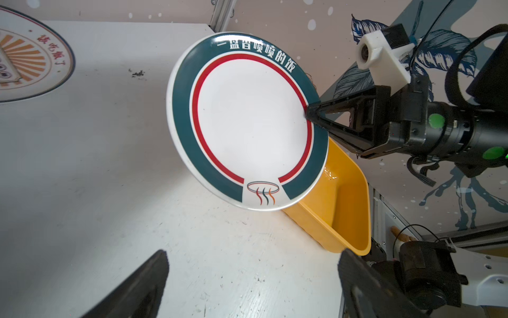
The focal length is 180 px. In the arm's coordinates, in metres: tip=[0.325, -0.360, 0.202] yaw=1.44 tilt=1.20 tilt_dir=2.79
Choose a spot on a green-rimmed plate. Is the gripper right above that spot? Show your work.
Green-rimmed plate: pixel (251, 148)
Where the gripper would land: (177, 288)
Error right in the picture ≈ 0.021 m
Error up in the picture ≈ 0.107 m
Picture right, in the arm's axes = (cos(yaw), sin(yaw)) = (cos(1.44), sin(1.44)) = (0.130, 0.991)
Picture up, in the arm's axes = (-sin(yaw), cos(yaw)) = (-0.991, 0.130)
Move = error right * picture right + error up * picture up = 0.021 * (0.130, 0.991) + 0.107 * (-0.991, 0.130) = (-0.103, 0.035) m
New position = tip + move = (0.325, -0.360) + (-0.103, 0.035) = (0.222, -0.325) m
Length of the move = sqrt((-0.103)^2 + 0.035^2) = 0.109 m
Lined up (within 0.02 m)? 0.109 >= 0.02, so no
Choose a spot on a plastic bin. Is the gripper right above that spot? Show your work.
Plastic bin: pixel (332, 212)
Where the gripper would land: (177, 288)
Error right in the picture ≈ 0.335 m
Error up in the picture ≈ 0.152 m
Picture right, in the arm's axes = (cos(yaw), sin(yaw)) = (cos(1.44), sin(1.44)) = (0.130, 0.991)
Picture up, in the arm's axes = (-sin(yaw), cos(yaw)) = (-0.991, 0.130)
Move = error right * picture right + error up * picture up = 0.335 * (0.130, 0.991) + 0.152 * (-0.991, 0.130) = (-0.107, 0.352) m
New position = tip + move = (0.325, -0.360) + (-0.107, 0.352) = (0.218, -0.008) m
Length of the move = sqrt((-0.107)^2 + 0.352^2) = 0.368 m
Lined up (within 0.02 m)? 0.368 >= 0.02, so no
